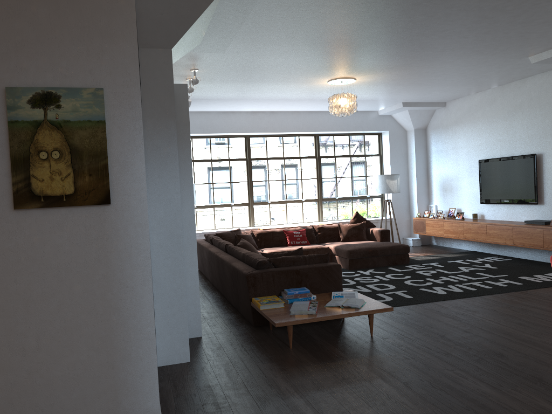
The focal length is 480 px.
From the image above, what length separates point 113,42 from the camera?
8.19 ft

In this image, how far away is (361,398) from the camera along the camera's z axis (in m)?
3.07

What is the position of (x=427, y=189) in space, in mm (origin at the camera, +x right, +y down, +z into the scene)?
(3334, -386, 10541)

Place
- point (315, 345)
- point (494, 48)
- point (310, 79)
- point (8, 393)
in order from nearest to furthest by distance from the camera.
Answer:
1. point (8, 393)
2. point (315, 345)
3. point (494, 48)
4. point (310, 79)

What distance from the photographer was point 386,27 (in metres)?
4.96

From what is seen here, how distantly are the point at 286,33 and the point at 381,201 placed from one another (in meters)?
6.65

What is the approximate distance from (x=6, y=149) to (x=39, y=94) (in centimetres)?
32

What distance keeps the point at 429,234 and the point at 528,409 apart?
7.26 meters

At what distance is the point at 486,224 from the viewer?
27.1 ft

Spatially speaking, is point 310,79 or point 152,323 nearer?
point 152,323

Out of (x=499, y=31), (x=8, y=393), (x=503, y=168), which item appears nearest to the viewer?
(x=8, y=393)

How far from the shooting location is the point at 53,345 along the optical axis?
2440 millimetres

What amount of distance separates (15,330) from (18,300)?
0.50ft

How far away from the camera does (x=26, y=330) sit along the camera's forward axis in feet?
7.88

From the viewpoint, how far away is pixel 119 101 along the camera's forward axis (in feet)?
8.24

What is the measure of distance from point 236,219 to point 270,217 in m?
0.75

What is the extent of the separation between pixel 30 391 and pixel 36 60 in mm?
1666

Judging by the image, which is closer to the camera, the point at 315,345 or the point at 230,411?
the point at 230,411

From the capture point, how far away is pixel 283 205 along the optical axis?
10.3m

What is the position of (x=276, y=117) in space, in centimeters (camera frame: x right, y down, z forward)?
(2, -185, 983)

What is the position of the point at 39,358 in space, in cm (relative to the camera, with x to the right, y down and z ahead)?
(-120, 77, 242)

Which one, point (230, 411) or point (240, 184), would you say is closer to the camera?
point (230, 411)

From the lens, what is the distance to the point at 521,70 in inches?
286
